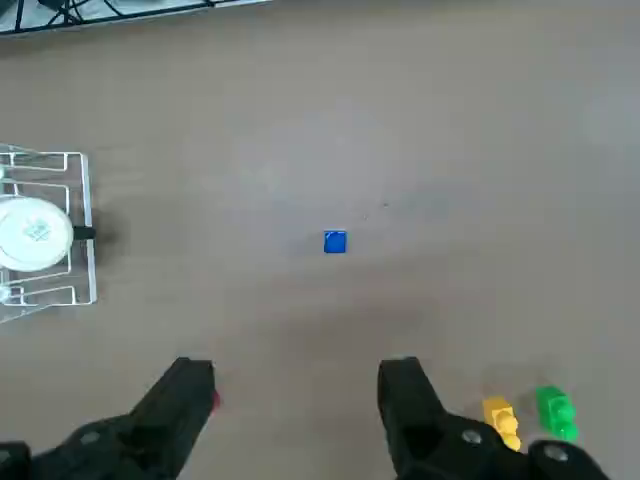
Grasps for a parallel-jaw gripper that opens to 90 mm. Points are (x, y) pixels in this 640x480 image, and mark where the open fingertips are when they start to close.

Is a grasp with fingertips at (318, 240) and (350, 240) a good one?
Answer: Yes

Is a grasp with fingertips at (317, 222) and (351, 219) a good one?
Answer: No

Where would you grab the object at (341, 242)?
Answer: [[317, 241], [351, 241]]

